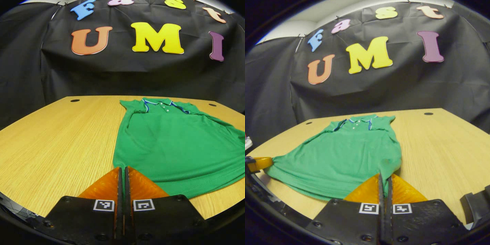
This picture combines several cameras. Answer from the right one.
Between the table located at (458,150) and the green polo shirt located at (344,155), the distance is 32.0 cm.
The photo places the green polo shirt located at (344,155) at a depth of 30.5 cm.
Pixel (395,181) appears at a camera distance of 11.1 cm.
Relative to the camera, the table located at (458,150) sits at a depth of 20.4 cm.
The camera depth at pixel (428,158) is 21.6 cm.
